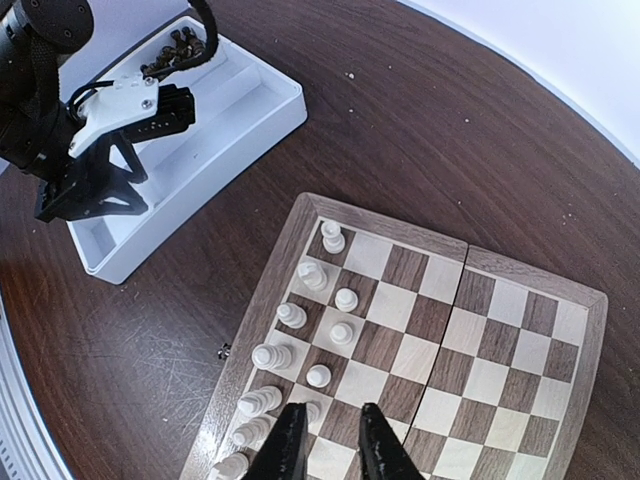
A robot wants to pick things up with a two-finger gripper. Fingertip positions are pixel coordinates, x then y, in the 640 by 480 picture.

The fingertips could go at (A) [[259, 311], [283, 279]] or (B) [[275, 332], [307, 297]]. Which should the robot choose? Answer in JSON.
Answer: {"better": "B", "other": "misses"}

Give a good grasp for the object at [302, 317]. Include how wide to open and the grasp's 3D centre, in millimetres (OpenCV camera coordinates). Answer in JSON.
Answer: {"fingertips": [[275, 334], [310, 297]], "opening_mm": 37, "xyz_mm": [-23, 57, 242]}

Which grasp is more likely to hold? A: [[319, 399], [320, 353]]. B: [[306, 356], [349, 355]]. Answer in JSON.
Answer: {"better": "A", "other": "slips"}

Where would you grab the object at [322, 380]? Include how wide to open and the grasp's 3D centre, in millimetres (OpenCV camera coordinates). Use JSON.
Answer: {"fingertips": [[317, 418], [321, 334]], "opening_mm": 61, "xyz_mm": [-4, 98, 226]}

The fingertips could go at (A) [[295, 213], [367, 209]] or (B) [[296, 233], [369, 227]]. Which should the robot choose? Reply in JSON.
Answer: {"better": "B", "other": "misses"}

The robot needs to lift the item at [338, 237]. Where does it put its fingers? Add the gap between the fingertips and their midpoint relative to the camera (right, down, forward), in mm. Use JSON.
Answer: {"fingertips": [[309, 237], [358, 237]], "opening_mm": 38, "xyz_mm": [7, 0, 260]}

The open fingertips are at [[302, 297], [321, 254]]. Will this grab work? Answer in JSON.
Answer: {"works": true}

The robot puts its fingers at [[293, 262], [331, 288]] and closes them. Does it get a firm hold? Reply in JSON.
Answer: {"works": false, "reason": "slips"}

